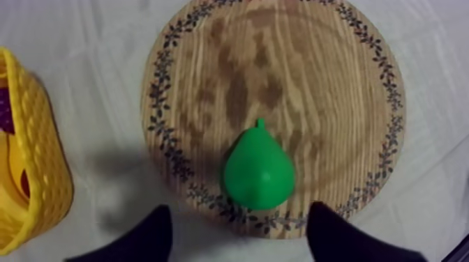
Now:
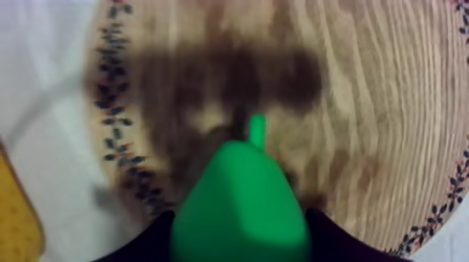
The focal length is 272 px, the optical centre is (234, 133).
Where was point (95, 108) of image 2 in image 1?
[148, 97]
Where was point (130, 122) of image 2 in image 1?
[169, 107]
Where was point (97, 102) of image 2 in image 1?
[150, 94]
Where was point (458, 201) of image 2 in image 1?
[389, 170]
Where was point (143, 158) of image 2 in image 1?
[174, 130]
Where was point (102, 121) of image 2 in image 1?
[151, 105]
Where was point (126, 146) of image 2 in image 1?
[164, 122]
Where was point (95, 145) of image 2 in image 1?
[144, 120]
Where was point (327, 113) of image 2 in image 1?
[286, 108]
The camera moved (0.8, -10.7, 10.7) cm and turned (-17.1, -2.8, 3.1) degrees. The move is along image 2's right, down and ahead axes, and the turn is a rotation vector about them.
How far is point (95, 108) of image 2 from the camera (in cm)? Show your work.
In image 1: (148, 97)
Lens distortion: too large to triangulate
Estimated depth ~ 17.6 cm
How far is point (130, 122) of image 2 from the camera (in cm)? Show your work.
In image 1: (169, 107)
Lens distortion: too large to triangulate
Estimated depth ~ 17.9 cm
